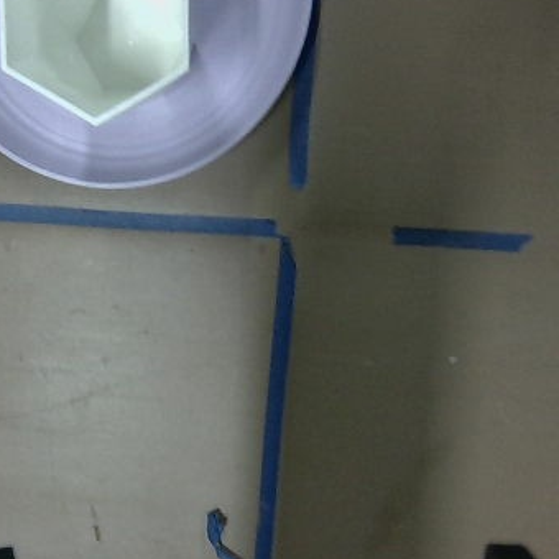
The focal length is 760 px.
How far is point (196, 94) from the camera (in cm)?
40.4
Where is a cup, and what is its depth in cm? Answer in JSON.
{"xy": [97, 23], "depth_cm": 40.1}
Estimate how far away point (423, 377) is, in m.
0.43
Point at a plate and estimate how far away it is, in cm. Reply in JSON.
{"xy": [240, 89], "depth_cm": 39.8}
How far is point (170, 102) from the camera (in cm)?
40.6
